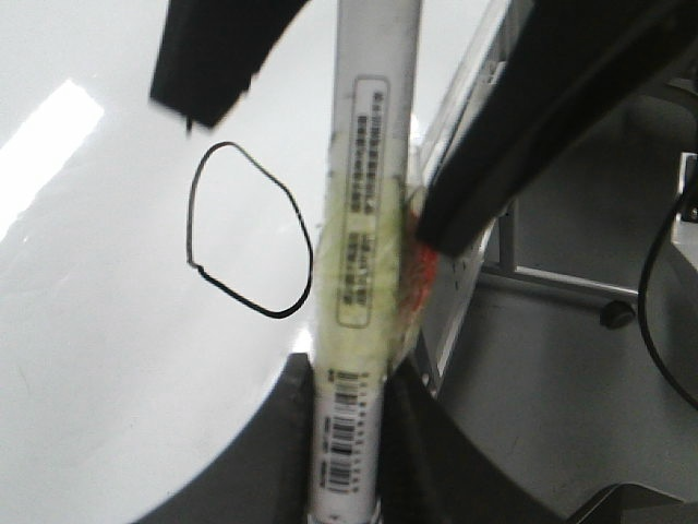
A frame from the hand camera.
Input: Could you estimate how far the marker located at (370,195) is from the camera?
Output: Approx. 83 mm
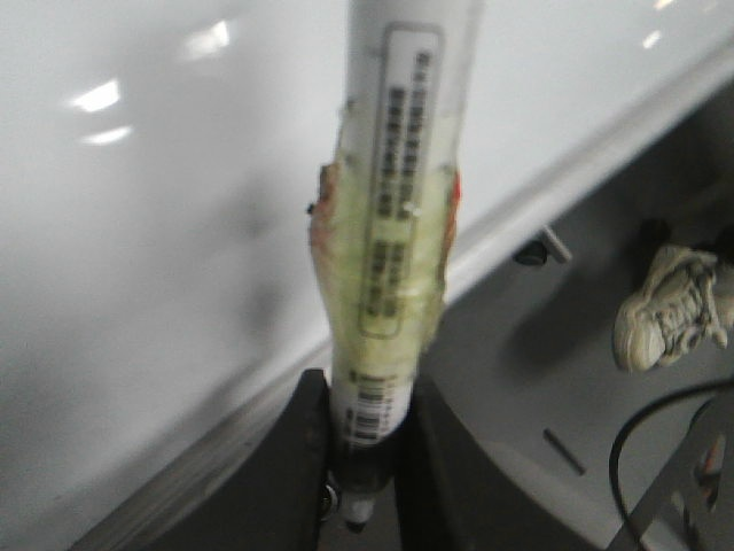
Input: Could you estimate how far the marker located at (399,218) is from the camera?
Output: Approx. 70 mm
